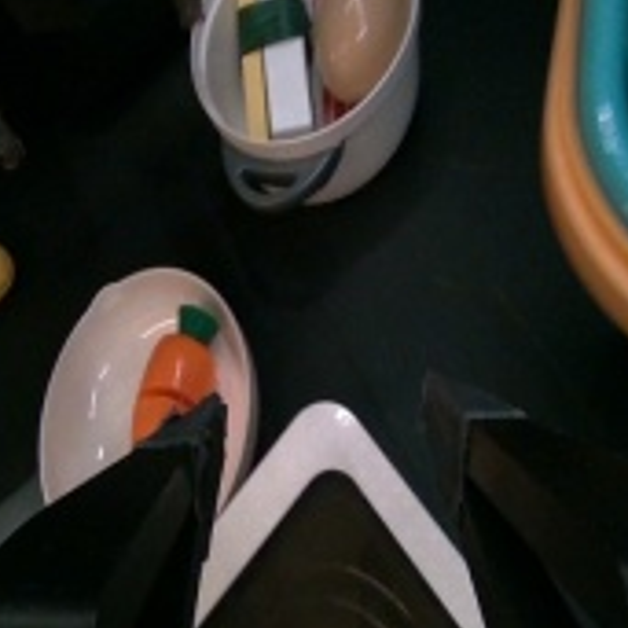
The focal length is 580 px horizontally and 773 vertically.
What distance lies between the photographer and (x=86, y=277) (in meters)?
0.35

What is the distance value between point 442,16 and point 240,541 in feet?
0.79

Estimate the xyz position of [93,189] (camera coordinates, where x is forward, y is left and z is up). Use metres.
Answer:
(0.369, 0.142, 0.060)

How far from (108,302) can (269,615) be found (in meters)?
0.15

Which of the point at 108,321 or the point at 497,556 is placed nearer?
the point at 497,556

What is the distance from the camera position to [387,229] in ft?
0.98

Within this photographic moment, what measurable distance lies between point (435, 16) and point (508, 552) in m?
0.27

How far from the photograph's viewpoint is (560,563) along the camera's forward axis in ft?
0.28

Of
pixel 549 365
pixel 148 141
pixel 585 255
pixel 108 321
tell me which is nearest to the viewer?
pixel 585 255

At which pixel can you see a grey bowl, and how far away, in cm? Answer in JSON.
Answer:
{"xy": [314, 42], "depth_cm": 27.7}

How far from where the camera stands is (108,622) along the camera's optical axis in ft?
0.24

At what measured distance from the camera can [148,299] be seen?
0.30 meters

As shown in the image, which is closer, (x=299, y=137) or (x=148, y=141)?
(x=299, y=137)

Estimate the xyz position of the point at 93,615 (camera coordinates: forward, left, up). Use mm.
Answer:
(69, 27, -28)

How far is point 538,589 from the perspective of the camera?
0.364 feet

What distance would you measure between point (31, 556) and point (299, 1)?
26.7 cm

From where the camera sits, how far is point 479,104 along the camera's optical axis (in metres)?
0.31

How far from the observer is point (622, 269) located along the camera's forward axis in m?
0.14
